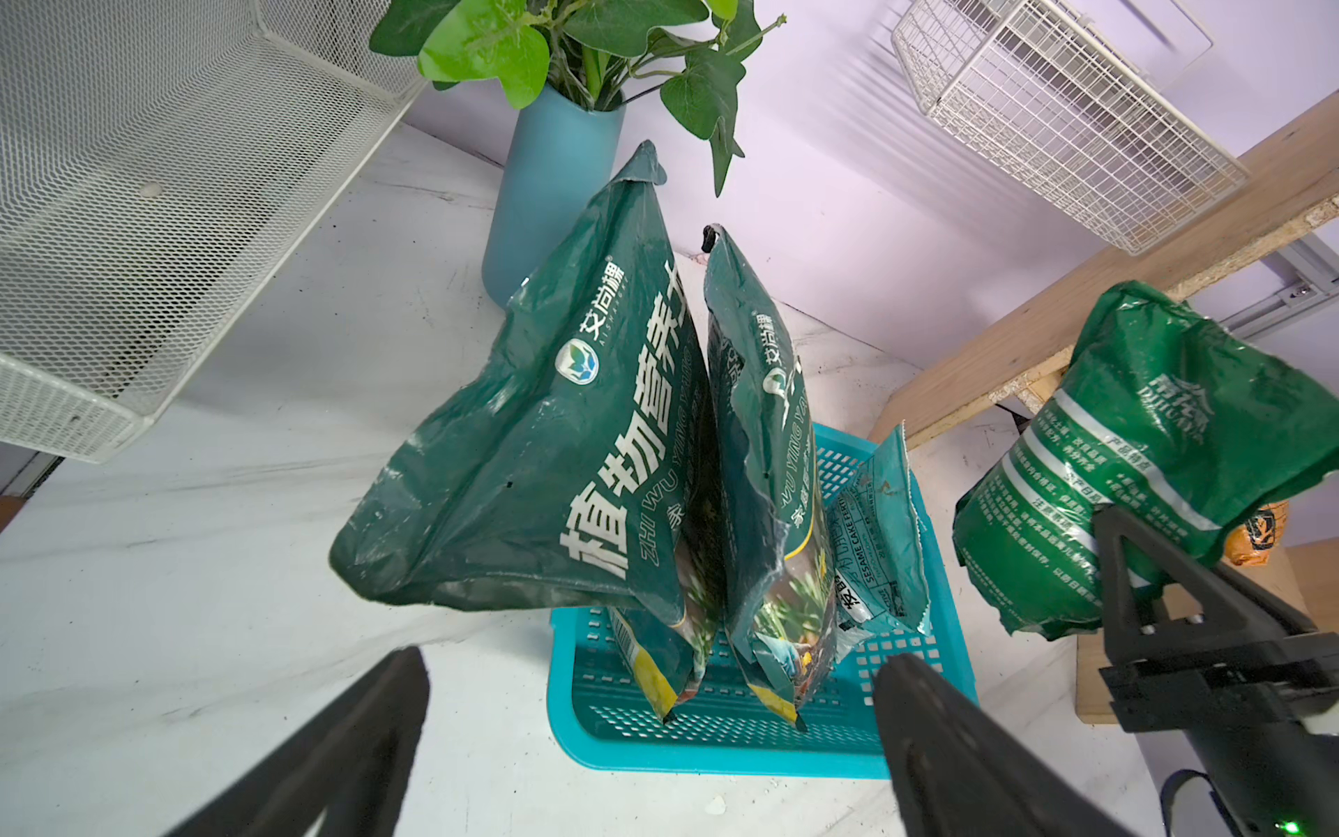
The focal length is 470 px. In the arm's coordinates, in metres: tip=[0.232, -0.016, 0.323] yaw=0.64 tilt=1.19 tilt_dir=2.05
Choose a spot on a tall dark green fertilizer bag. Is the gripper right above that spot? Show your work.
Tall dark green fertilizer bag: at (1183, 428)
Going straight down, the gripper lands at: (488, 780)
Error right in the image ≈ 0.300 m
Error up in the image ≈ 0.135 m
Image right, in the arm's axes = (cos(yaw), sin(yaw)) = (cos(0.64), sin(0.64)) = (0.802, 0.597)
Image up, in the arm's axes = (-sin(yaw), cos(yaw)) = (-0.597, 0.802)
Move = error right × image right + error up × image up = 0.300 × (0.802, 0.597) + 0.135 × (-0.597, 0.802) = (0.160, 0.287) m
Target = tip + move = (0.232, -0.016) + (0.160, 0.287) = (0.392, 0.271) m
Length of the move = √(0.160² + 0.287²) = 0.329 m
Lined up (within 0.02 m)? 0.329 ≥ 0.02, so no
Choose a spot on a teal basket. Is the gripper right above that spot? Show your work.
Teal basket: at (727, 736)
Going straight down, the gripper lands at: (488, 780)
Error right in the image ≈ 0.135 m
Error up in the image ≈ 0.019 m
Image right, in the arm's axes = (cos(yaw), sin(yaw)) = (cos(0.64), sin(0.64)) = (0.802, 0.597)
Image up, in the arm's axes = (-sin(yaw), cos(yaw)) = (-0.597, 0.802)
Move = error right × image right + error up × image up = 0.135 × (0.802, 0.597) + 0.019 × (-0.597, 0.802) = (0.097, 0.096) m
Target = tip + move = (0.232, -0.016) + (0.097, 0.096) = (0.329, 0.080) m
Length of the move = √(0.097² + 0.096²) = 0.136 m
Lined up (within 0.02 m)? 0.136 ≥ 0.02, so no
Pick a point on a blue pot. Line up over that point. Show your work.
Blue pot: at (565, 141)
Going straight down, the gripper lands at: (488, 780)
Error right in the image ≈ -0.051 m (measured in the arm's xy plane; from this camera angle, the point appears right of the landing spot)
Error up in the image ≈ 0.341 m
Image right, in the arm's axes = (cos(yaw), sin(yaw)) = (cos(0.64), sin(0.64)) = (0.802, 0.597)
Image up, in the arm's axes = (-sin(yaw), cos(yaw)) = (-0.597, 0.802)
Move = error right × image right + error up × image up = -0.051 × (0.802, 0.597) + 0.341 × (-0.597, 0.802) = (-0.244, 0.243) m
Target = tip + move = (0.232, -0.016) + (-0.244, 0.243) = (-0.012, 0.227) m
Length of the move = √((-0.244)² + 0.243²) = 0.344 m
Lined up before the move (within 0.02 m)? 0.344 ≥ 0.02, so no
